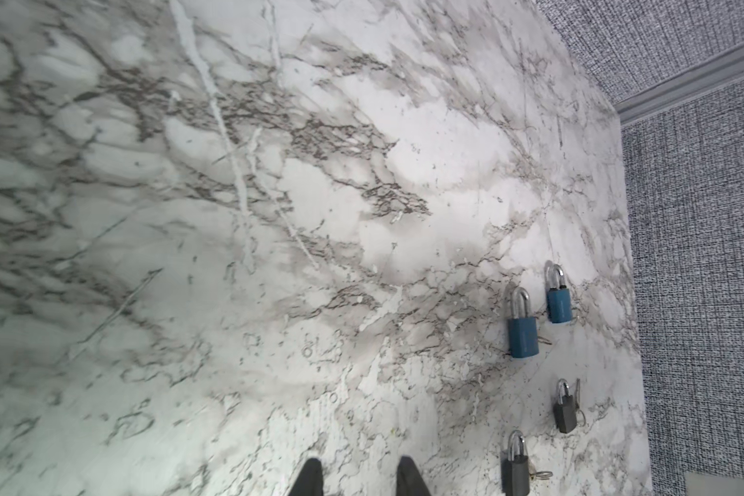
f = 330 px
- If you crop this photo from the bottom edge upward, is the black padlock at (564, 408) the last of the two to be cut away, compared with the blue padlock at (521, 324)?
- No.
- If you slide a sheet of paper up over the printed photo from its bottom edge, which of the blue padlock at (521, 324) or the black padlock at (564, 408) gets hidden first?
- The black padlock.
